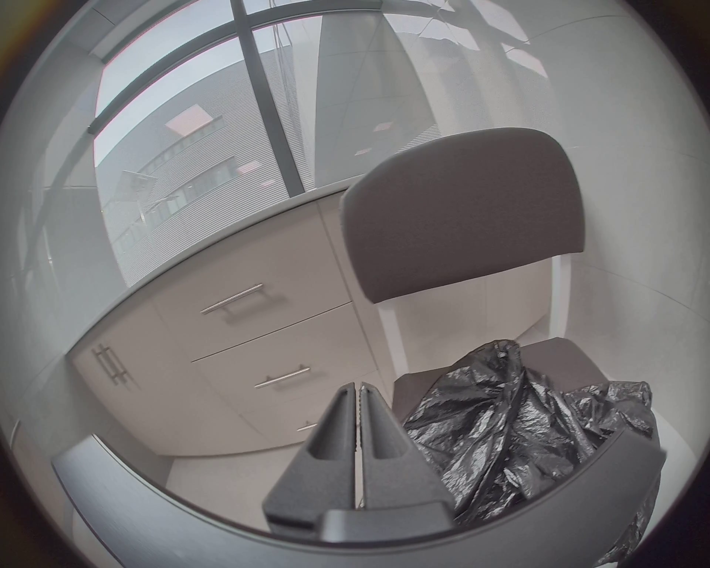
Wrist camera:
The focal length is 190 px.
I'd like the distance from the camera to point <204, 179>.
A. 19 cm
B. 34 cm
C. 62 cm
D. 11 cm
C.
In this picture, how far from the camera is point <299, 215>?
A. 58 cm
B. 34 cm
B.
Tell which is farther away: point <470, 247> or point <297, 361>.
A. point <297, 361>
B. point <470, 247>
A.
